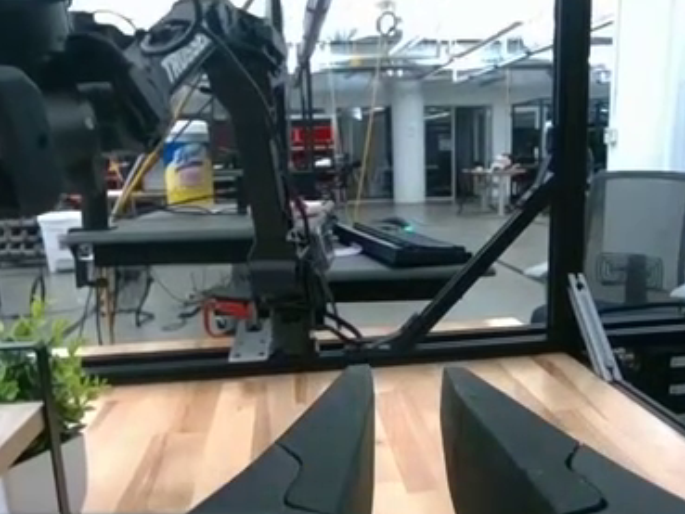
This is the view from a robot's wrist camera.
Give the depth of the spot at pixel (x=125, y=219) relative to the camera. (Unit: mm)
approximately 1249 mm

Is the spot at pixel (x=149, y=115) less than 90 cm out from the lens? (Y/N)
Y

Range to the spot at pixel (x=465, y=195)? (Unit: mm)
approximately 4242 mm

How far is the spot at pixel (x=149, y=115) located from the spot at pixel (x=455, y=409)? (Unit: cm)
approximately 36.9 cm

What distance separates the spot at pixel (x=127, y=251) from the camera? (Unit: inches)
approximately 44.3 in

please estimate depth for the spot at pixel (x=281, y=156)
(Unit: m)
approximately 0.677 m

